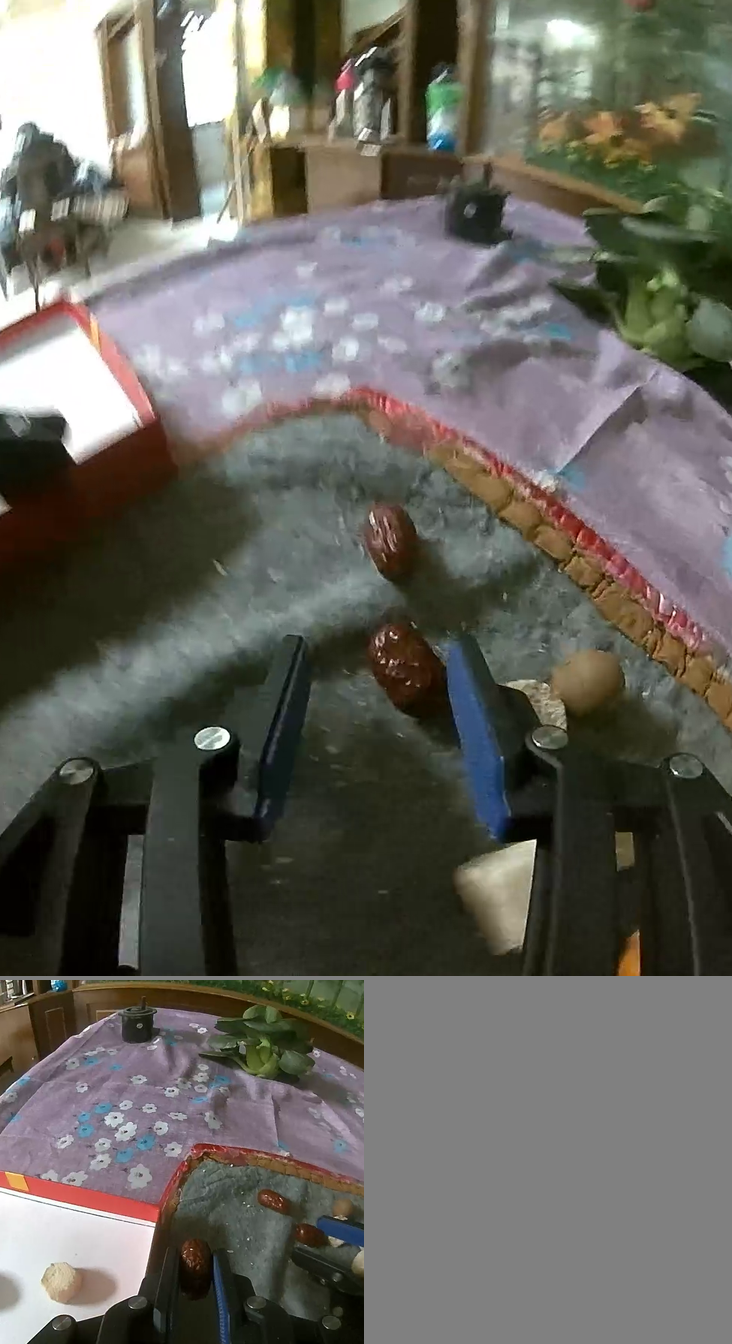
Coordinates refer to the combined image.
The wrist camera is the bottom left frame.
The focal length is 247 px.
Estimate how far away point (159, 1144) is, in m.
0.247
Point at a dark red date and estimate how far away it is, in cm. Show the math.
Pixel: (194, 1263)
Opposite edges: (195, 1300), (196, 1238)
Span in pixels = sqrt((196 - 195)^2 + (1300 - 1238)^2) = 62 px
Physical span: about 3.0 cm
Distance from the camera = focal length * physical span / span in pixels = 247 * 3.0 / 62 = 12.0 cm
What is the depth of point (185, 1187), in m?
0.212
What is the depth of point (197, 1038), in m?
0.411
